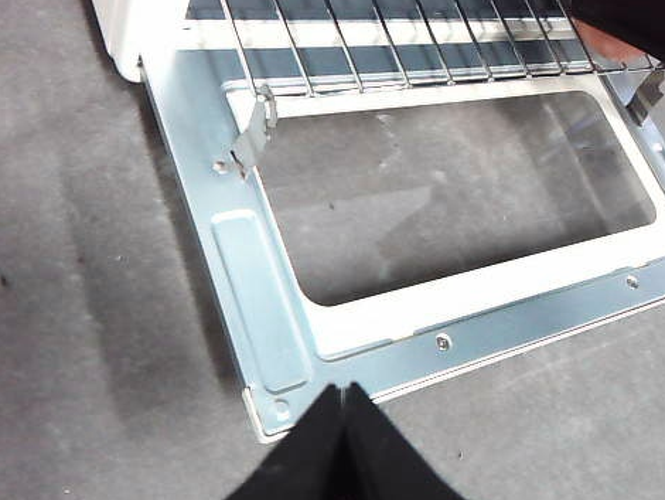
What depth would a depth sensor at the camera report for the lowered door at (307, 332)?

about 24.0 centimeters

What distance is there between the point at (290, 378) and the point at (330, 351)?

about 2.0 centimeters

